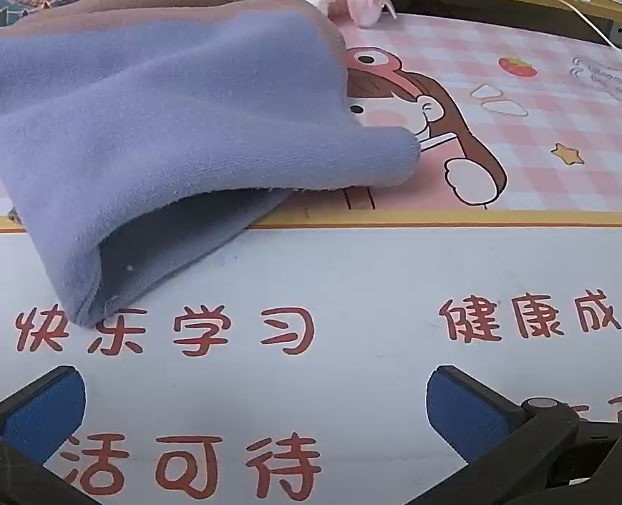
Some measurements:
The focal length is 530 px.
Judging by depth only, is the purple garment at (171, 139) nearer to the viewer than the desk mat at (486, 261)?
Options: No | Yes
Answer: Yes
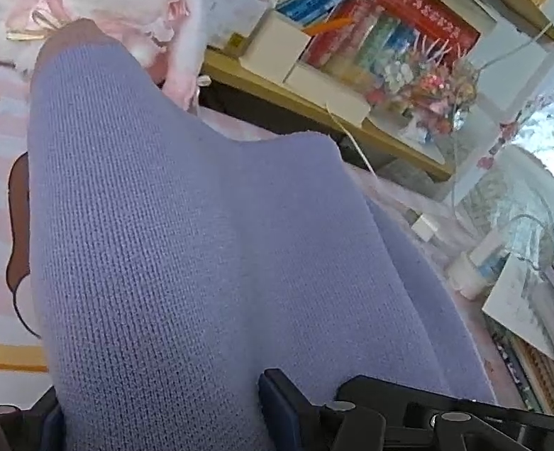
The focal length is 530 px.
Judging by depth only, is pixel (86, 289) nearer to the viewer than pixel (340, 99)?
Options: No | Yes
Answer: Yes
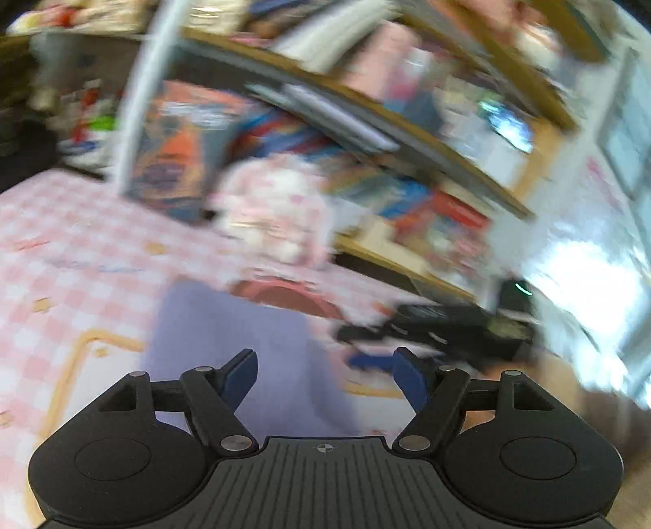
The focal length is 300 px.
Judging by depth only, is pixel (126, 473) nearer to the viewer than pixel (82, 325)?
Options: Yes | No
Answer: Yes
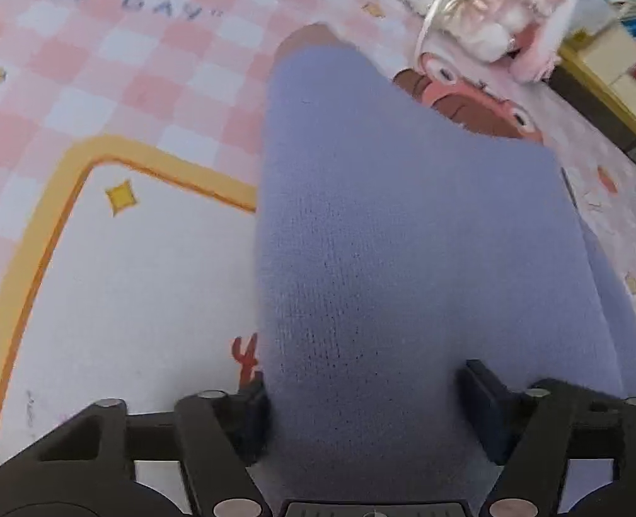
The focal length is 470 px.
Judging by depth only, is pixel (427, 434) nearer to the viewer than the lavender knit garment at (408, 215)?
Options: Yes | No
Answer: Yes
